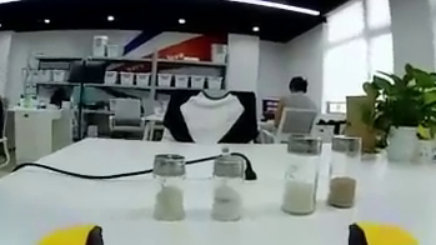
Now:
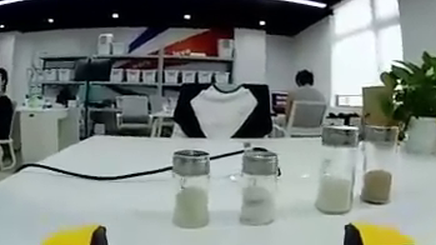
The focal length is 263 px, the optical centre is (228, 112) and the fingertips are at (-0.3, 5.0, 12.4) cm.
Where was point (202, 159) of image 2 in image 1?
[178, 163]
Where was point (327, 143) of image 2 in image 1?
[293, 151]
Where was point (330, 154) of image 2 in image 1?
[296, 161]
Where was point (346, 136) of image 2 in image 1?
[309, 146]
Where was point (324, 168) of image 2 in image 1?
[290, 173]
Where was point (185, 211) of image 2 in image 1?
[165, 208]
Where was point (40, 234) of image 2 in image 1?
[36, 233]
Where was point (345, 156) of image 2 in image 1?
[310, 164]
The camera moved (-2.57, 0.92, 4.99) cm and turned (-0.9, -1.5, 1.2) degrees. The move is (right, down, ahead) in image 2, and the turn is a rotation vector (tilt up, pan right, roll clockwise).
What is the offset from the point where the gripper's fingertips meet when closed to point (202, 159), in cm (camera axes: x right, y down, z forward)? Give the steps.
Same point in image 1: (178, 163)
Lens distortion: small
Corrected for the turn = (178, 163) rotated by (0.9, 1.5, -1.2) degrees = (186, 159)
Parallax in x = 186 - 202 = -16 px
Pixels from centre = 186 - 228 = -42 px
Depth = (focal length × move right - pixels from centre × move ahead) / parallax = (263 × (-2.57) - (-42) × 4.99) / (-16) = (-675.91 - (-209.58)) / (-16) = -466.33 / (-16) = 29.1 cm
Right of the camera = (x - centre x) × depth / focal length = (202 - 228) × 29.1 / 263 = -2.9 cm
Down from the camera = (y - centre y) × depth / focal length = (159 - 112) × 29.1 / 263 = 5.2 cm
From the fingertips = (right, down, depth) - fingertips = (-2.9, 5.2, 29.1) - (-0.3, 5.0, 12.4) = (-2.6, 0.2, 16.7) cm
Between the fingers? no
